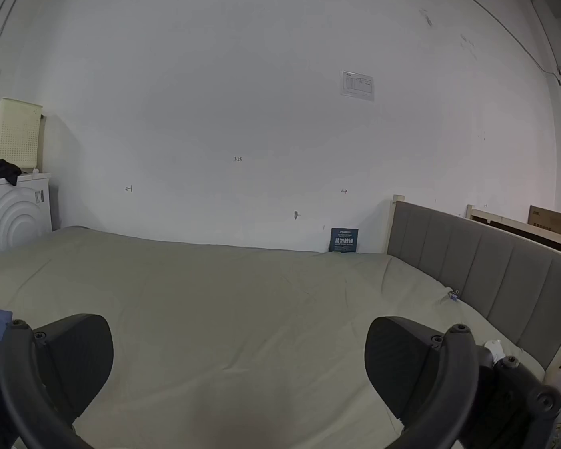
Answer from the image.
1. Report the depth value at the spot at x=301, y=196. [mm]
around 1242mm
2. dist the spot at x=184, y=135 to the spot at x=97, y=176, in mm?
around 627mm
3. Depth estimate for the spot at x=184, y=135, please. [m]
around 1.080m
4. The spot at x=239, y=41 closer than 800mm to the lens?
nope
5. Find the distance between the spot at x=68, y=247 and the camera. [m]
around 0.726m
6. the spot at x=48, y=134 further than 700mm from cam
yep
